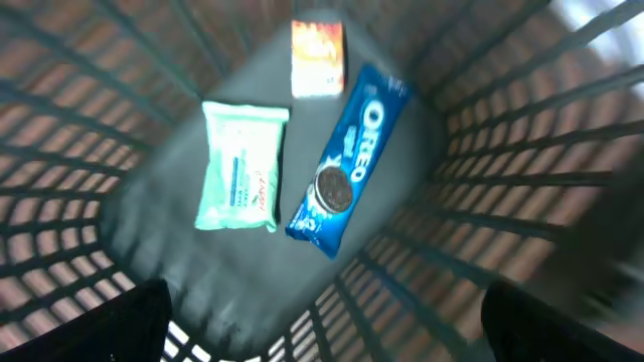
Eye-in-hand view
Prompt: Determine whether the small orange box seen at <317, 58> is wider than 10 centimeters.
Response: no

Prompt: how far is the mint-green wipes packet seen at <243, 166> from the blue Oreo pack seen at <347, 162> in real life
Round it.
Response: 11 centimeters

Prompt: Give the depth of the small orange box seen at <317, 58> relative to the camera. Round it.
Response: 35 centimeters

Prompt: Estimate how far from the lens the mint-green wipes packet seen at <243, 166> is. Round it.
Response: 34 centimeters

